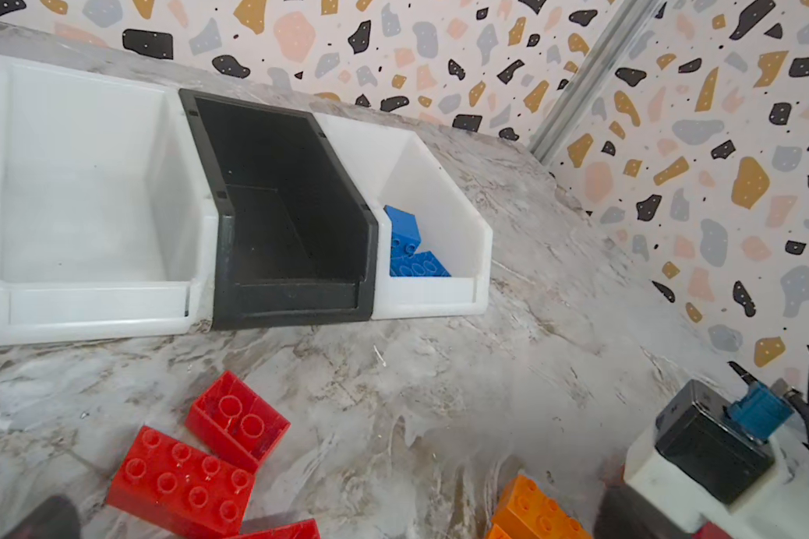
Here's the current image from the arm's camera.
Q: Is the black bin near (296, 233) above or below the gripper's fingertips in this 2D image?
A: above
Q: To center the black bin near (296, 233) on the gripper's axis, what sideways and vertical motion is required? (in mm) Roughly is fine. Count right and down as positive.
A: (-30, 123)
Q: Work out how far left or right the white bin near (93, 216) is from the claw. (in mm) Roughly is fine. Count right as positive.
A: -172
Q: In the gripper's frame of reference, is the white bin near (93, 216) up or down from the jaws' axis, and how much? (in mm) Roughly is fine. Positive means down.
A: 76
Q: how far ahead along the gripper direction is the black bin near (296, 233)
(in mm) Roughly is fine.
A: 350
